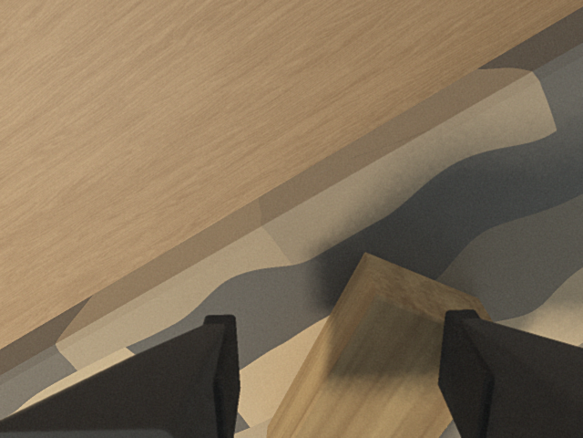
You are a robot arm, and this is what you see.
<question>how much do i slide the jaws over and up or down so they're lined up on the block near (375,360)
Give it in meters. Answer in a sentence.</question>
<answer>Translate 0.009 m right and 0.004 m down.</answer>
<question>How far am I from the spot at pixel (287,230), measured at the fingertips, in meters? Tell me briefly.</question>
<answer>My estimate: 0.032 m.</answer>
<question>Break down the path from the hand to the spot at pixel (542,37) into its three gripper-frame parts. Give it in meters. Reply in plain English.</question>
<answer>0.053 m right, 0.065 m up and 0.040 m forward from the fingertips.</answer>
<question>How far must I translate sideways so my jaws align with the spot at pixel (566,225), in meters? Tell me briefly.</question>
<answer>Approximately 0.057 m right.</answer>
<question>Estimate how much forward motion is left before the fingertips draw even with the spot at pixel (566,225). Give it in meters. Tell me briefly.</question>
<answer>About 0.020 m, forward only.</answer>
